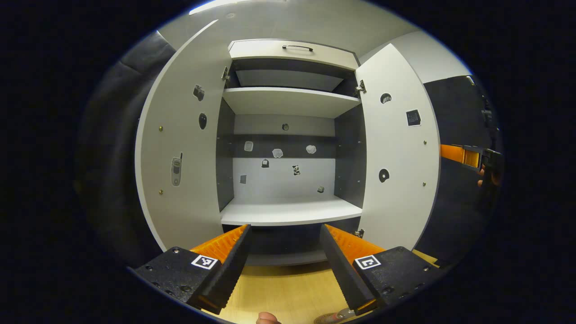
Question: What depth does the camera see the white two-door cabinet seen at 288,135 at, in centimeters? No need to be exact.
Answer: 63 cm

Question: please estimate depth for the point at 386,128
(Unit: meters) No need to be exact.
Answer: 0.30 m

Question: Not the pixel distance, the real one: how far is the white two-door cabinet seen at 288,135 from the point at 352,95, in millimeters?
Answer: 335 mm

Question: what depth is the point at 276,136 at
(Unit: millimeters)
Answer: 625 mm

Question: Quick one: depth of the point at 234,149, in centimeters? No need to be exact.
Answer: 61 cm

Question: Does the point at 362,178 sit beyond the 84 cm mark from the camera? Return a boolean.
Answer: False

